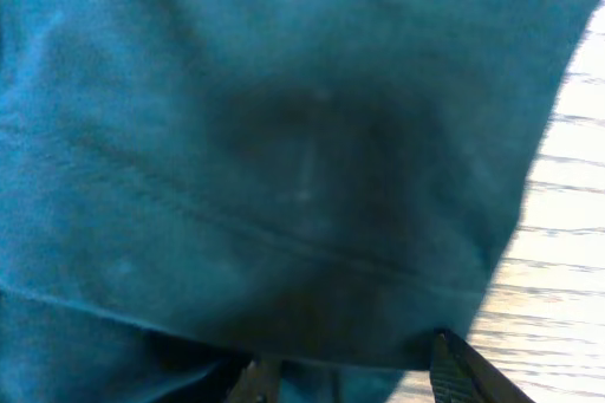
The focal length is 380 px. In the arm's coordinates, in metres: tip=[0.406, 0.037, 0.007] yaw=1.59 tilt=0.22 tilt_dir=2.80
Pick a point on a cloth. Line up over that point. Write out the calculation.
Cloth: pixel (257, 157)
Spot straight below the gripper: (350, 323)
Offset right in the image ≈ -0.024 m
Offset up in the image ≈ 0.046 m
Image right, in the arm's axes = (cos(yaw), sin(yaw)) = (cos(1.59), sin(1.59)) = (-0.019, 1.000)
Image up, in the arm's axes = (-sin(yaw), cos(yaw)) = (-1.000, -0.019)
Move = offset right * image right + offset up * image up = -0.024 * (-0.019, 1.000) + 0.046 * (-1.000, -0.019) = (-0.046, -0.025) m
New position = tip + move = (0.406, 0.037) + (-0.046, -0.025) = (0.360, 0.012) m
Length of the move = sqrt((-0.046)^2 + (-0.025)^2) = 0.052 m
Lined up already (within 0.02 m)? 0.052 >= 0.02, so no
